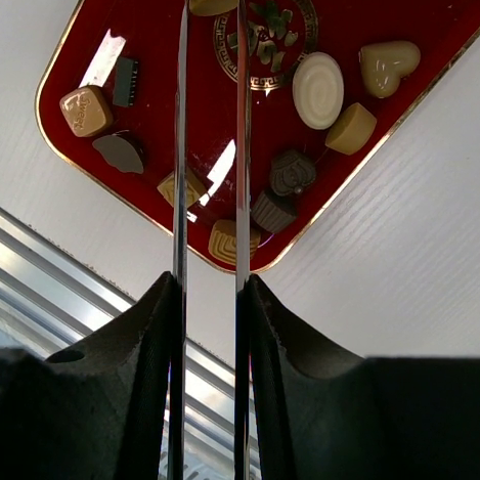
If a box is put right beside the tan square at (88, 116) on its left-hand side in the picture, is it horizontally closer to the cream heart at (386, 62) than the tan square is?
no
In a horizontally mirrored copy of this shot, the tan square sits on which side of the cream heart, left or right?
right
